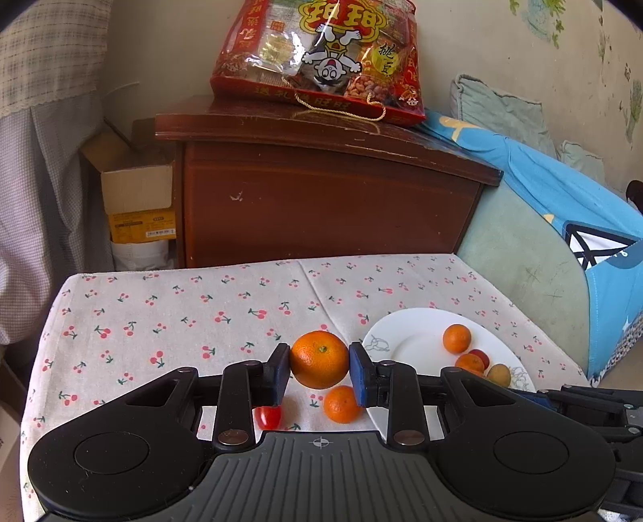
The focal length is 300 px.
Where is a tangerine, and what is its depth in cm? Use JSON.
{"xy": [318, 355], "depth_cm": 13.3}
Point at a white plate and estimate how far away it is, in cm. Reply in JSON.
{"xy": [407, 336], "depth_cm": 29.0}
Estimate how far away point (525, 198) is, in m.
0.364
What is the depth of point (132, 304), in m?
0.253
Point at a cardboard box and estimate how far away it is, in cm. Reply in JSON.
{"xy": [135, 171], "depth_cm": 36.7}
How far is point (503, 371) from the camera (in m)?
0.244
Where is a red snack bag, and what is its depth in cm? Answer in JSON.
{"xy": [324, 55], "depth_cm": 39.5}
